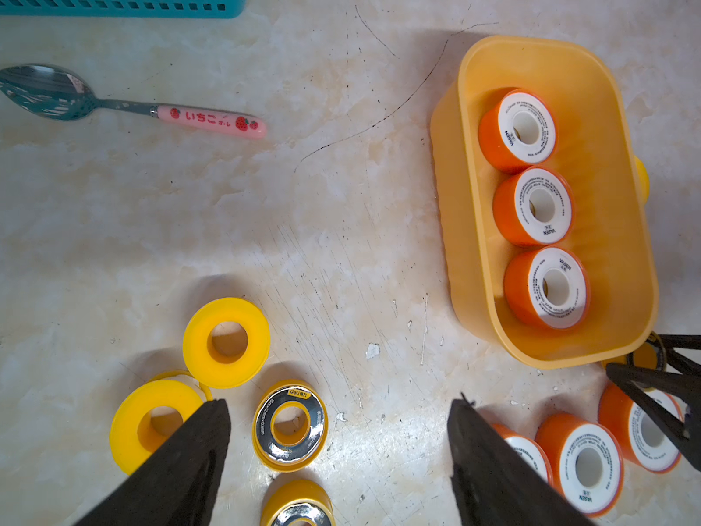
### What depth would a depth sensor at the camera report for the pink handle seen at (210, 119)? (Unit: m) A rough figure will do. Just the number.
0.22

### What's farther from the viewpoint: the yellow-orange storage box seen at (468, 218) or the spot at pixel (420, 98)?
spot at pixel (420, 98)

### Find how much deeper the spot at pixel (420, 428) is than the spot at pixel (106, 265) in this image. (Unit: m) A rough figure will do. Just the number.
0.06

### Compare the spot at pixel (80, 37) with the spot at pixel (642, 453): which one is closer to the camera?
spot at pixel (80, 37)

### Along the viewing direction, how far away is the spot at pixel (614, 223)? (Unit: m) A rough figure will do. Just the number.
0.27

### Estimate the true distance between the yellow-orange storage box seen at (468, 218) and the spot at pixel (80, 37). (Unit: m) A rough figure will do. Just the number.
0.32

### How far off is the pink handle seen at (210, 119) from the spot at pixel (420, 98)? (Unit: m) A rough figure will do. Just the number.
0.19

